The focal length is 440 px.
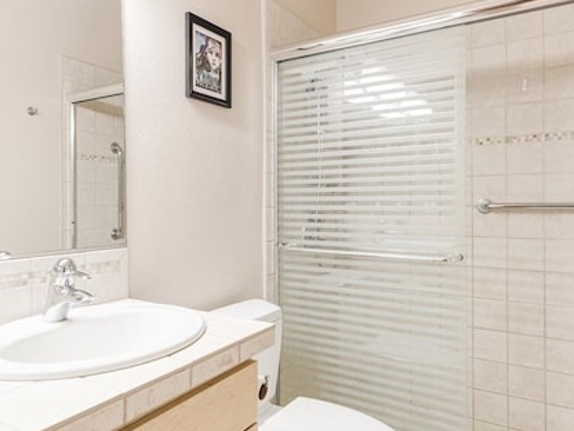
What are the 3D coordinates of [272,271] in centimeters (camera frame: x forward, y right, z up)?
(206, -7, -26)

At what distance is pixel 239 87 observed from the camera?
186 centimetres

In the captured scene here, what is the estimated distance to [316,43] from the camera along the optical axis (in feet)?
6.25

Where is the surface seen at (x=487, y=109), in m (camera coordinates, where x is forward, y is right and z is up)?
(2.29, 1.02, 0.54)

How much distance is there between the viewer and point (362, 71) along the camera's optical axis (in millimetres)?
1848

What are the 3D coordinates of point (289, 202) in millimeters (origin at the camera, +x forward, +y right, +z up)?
(2062, 6, 64)

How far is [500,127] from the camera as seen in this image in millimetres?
2264

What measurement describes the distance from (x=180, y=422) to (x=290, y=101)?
5.16 feet

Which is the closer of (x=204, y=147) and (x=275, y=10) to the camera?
(x=204, y=147)

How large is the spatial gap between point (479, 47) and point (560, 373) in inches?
64.8

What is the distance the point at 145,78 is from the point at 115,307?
73 centimetres

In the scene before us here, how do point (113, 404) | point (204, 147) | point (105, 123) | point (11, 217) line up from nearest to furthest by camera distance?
point (113, 404)
point (11, 217)
point (105, 123)
point (204, 147)

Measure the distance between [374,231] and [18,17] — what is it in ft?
4.64

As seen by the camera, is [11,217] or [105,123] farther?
[105,123]

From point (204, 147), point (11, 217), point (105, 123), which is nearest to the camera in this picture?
point (11, 217)

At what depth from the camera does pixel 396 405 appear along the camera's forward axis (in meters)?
1.84

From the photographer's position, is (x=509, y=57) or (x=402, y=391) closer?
(x=402, y=391)

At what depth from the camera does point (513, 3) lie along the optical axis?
59.7 inches

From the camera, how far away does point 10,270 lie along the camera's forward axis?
1.02 m

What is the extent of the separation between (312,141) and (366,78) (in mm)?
359

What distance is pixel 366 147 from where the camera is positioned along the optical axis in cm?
183

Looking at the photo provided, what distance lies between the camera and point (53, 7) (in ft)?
3.70

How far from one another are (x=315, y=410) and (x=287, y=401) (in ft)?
2.07
